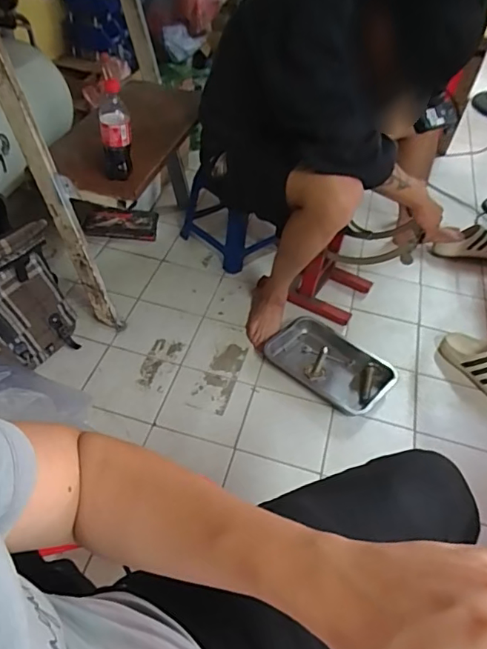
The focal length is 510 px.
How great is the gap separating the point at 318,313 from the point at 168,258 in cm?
48.0

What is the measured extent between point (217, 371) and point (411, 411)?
0.482 metres

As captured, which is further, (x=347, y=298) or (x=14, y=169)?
(x=347, y=298)

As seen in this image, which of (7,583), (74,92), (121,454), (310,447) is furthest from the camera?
(74,92)

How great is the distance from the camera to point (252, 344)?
1364mm

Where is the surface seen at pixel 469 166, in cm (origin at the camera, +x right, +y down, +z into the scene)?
(90.0, -62.6, 219.0)

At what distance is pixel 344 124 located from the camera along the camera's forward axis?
1.018 m

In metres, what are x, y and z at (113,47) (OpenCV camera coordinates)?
(-0.480, -1.004, 1.939)

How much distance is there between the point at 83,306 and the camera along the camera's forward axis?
1.349m

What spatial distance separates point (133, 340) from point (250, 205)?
0.469 metres

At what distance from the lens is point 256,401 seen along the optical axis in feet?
4.085

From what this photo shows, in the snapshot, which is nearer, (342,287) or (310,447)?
(310,447)

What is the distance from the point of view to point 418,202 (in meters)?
1.182

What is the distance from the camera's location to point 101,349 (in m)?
1.273

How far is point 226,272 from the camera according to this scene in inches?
61.45

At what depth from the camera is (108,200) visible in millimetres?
1105

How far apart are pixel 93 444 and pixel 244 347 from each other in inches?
39.36

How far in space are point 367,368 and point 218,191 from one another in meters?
0.608

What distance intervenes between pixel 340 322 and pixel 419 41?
0.709 m

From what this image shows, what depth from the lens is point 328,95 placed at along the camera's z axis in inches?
38.82

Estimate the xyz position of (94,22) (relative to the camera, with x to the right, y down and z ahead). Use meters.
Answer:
(-0.511, -1.022, 1.810)

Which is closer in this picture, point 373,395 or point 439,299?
point 373,395

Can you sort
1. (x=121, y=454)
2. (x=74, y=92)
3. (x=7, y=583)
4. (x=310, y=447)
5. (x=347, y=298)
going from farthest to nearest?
(x=74, y=92), (x=347, y=298), (x=310, y=447), (x=121, y=454), (x=7, y=583)
